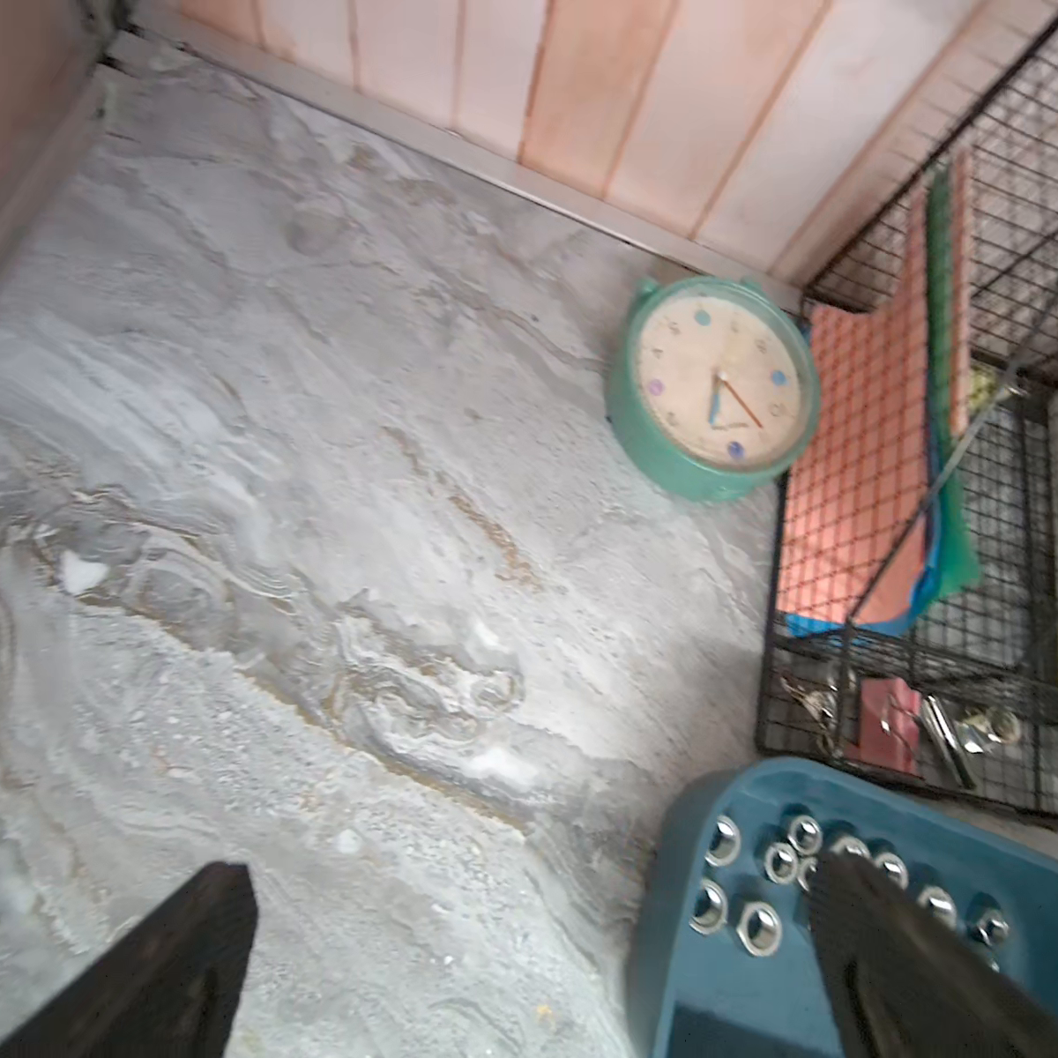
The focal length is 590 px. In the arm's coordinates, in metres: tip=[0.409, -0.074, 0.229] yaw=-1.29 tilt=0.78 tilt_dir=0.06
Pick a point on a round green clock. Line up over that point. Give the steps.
Round green clock: at (715, 380)
Spot straight below the gripper: (445, 774)
Offset right in the picture ~ 0.148 m
Offset up in the picture ~ 0.204 m
Picture right, in the arm's axes = (cos(yaw), sin(yaw)) = (cos(-1.29), sin(-1.29)) = (0.277, -0.961)
Picture up, in the arm's axes = (-sin(yaw), cos(yaw)) = (0.961, 0.277)
Move = offset right * picture right + offset up * picture up = 0.148 * (0.277, -0.961) + 0.204 * (0.961, 0.277) = (0.237, -0.086) m
New position = tip + move = (0.409, -0.074) + (0.237, -0.086) = (0.646, -0.160) m
Distance to move = sqrt(0.237**2 + (-0.086)**2) = 0.252 m
Lined up to begin with (within 0.02 m)? 0.252 >= 0.02, so no
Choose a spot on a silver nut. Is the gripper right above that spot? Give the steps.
Silver nut: at (762, 923)
Spot straight below the gripper: (445, 774)
Offset right in the picture ~ 0.164 m
Offset up in the picture ~ -0.070 m
Picture right, in the arm's axes = (cos(yaw), sin(yaw)) = (cos(-1.29), sin(-1.29)) = (0.277, -0.961)
Picture up, in the arm's axes = (-sin(yaw), cos(yaw)) = (0.961, 0.277)
Move = offset right * picture right + offset up * picture up = 0.164 * (0.277, -0.961) + (-0.070) * (0.961, 0.277) = (-0.022, -0.177) m
New position = tip + move = (0.409, -0.074) + (-0.022, -0.177) = (0.387, -0.251) m
Distance to move = sqrt((-0.022)**2 + (-0.177)**2) = 0.178 m
Lined up (within 0.02 m)? 0.178 >= 0.02, so no
